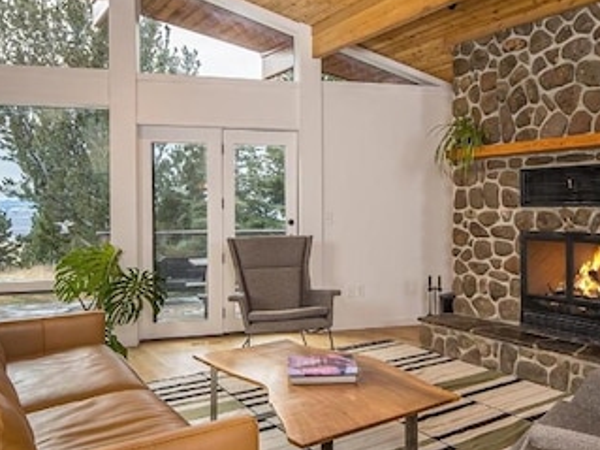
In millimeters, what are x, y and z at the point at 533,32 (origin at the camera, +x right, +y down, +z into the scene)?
(1871, -1537, 4702)

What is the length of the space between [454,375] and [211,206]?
280 centimetres

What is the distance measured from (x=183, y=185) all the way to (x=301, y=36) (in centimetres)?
187

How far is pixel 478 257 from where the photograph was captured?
5236 mm

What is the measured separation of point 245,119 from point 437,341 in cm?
272

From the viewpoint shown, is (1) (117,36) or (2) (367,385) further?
(1) (117,36)

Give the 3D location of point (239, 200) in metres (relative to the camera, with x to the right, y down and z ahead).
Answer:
(-0.56, -0.25, 6.06)

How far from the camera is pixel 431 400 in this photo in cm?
264

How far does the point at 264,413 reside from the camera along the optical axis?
12.3ft

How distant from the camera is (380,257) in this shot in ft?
20.7

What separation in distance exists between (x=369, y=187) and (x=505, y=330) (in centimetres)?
217

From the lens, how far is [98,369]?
3113 mm

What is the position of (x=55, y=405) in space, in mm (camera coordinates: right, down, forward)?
(-985, 731, 2707)

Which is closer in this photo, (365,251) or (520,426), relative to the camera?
(520,426)

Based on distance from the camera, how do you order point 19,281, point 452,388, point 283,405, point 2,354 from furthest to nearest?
point 19,281 > point 452,388 > point 2,354 > point 283,405

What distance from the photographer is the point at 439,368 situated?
15.1ft

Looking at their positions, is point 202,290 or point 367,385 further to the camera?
point 202,290

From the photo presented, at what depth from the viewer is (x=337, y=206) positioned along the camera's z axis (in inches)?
244

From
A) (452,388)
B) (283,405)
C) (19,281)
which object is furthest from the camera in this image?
(19,281)

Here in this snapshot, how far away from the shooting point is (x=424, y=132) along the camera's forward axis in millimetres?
6365

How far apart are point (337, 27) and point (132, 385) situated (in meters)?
3.85

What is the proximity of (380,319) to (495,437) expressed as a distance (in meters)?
3.09

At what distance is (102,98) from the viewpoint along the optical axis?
560cm
